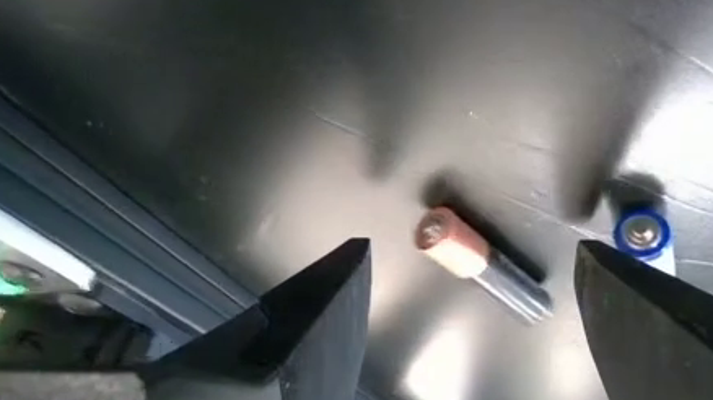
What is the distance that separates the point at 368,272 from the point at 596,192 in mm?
46

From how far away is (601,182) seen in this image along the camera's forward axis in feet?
0.310

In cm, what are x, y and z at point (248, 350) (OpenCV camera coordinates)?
(-1.2, 1.7, 6.4)

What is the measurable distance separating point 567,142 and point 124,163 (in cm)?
9.6

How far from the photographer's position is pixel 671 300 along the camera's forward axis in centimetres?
7.1

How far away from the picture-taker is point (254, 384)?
5.5 centimetres

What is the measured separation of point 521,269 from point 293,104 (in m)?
0.067

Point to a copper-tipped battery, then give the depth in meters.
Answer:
(479,262), 0.112 meters

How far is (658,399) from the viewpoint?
2.76 inches

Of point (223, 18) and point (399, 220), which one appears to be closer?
point (223, 18)

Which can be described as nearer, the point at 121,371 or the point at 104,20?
the point at 121,371

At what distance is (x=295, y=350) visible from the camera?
2.54 inches

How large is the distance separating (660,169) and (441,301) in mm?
77

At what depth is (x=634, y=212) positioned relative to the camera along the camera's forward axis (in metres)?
0.098

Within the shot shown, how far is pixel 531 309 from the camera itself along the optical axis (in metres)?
0.127

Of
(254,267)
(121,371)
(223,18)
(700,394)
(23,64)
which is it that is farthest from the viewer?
(254,267)

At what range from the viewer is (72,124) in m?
0.117

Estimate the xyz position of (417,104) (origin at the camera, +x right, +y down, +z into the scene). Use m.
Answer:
(0.011, -0.016, 0.089)
